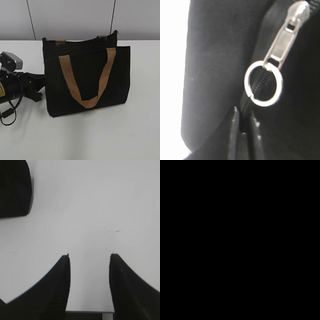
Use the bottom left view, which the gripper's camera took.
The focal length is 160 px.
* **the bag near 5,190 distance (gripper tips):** 30.4 cm
